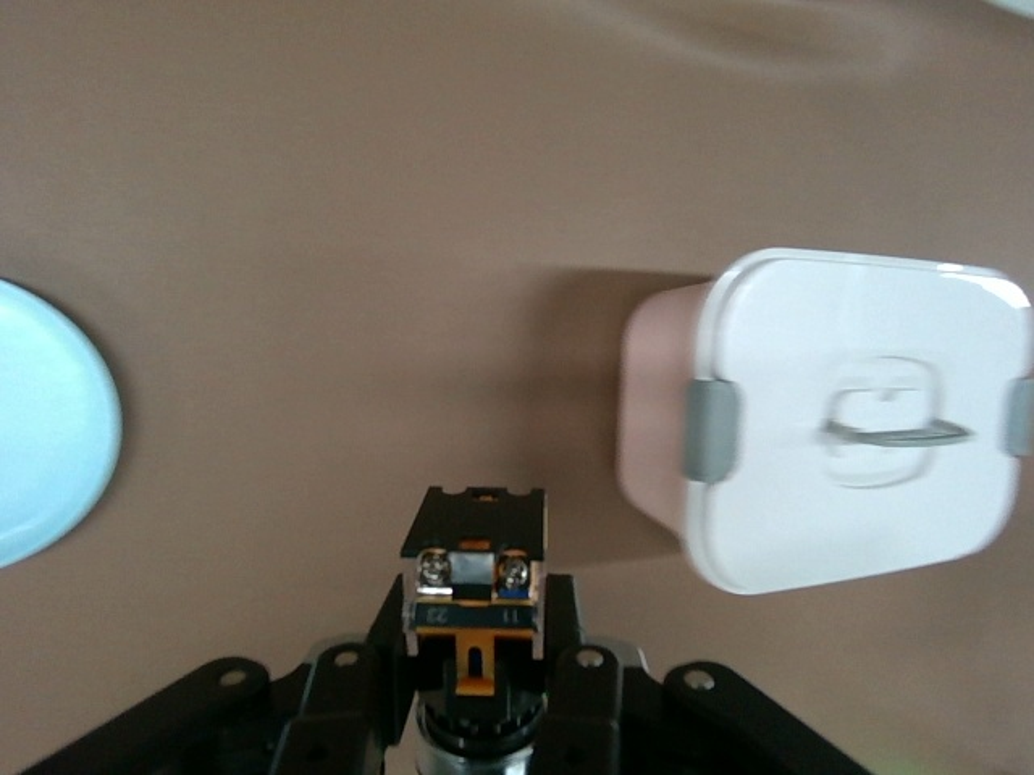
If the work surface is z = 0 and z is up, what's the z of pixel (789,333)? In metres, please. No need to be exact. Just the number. 0.15
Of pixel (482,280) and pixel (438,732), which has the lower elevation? pixel (482,280)
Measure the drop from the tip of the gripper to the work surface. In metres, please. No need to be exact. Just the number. 0.32
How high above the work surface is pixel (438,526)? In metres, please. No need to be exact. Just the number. 0.35
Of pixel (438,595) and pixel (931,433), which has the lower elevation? pixel (931,433)
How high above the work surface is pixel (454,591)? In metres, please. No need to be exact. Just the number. 0.36
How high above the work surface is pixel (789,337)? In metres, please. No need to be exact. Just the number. 0.15
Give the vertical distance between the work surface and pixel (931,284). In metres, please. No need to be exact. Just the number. 0.15
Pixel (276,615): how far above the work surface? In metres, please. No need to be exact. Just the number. 0.00
